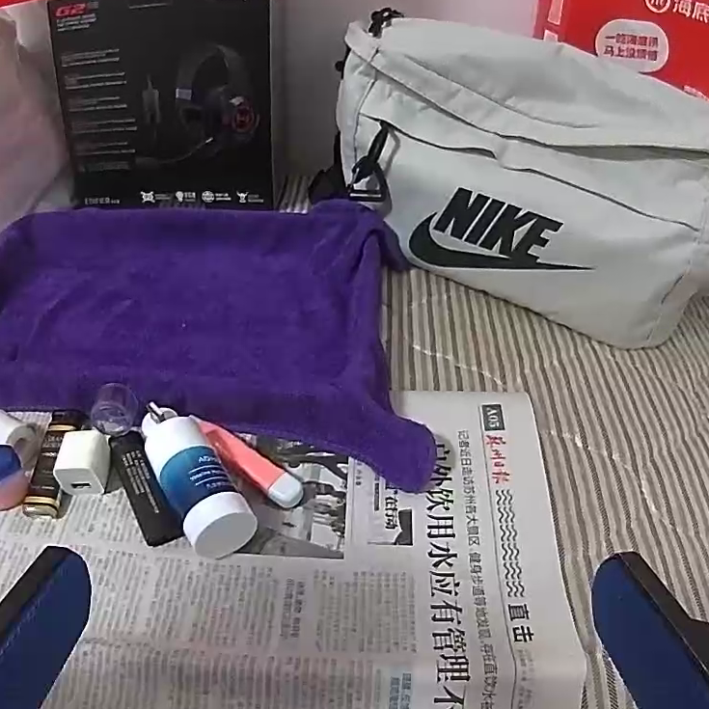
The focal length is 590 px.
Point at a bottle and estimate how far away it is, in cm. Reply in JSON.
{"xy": [214, 512], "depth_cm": 27.6}
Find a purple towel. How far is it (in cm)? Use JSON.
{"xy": [241, 321], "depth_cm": 42.7}
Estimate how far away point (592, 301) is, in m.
0.407
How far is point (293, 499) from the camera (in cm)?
31.6
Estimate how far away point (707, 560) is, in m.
0.290
